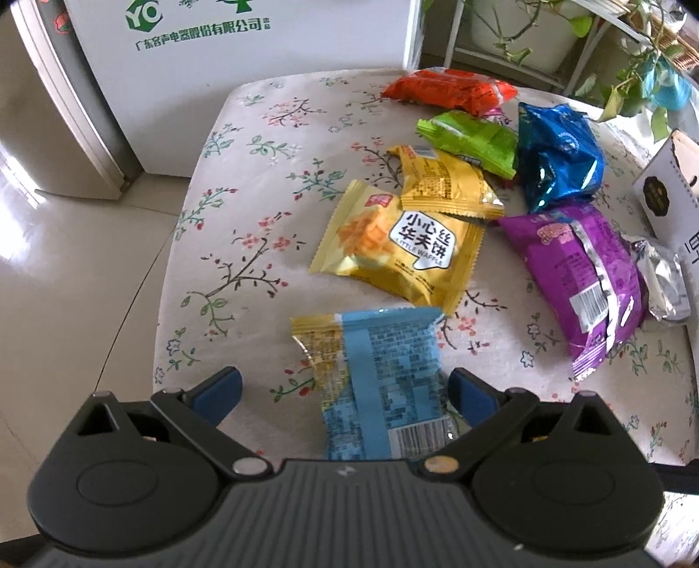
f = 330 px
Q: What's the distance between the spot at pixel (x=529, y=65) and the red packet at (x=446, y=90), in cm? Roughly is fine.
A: 43
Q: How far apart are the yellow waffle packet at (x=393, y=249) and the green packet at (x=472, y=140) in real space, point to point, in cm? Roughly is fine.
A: 10
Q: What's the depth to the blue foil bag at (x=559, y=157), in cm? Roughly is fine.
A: 17
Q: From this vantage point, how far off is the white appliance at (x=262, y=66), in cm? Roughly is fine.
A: 32
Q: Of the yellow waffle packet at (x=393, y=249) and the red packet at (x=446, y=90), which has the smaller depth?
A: yellow waffle packet
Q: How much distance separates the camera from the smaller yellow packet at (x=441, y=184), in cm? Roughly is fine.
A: 17
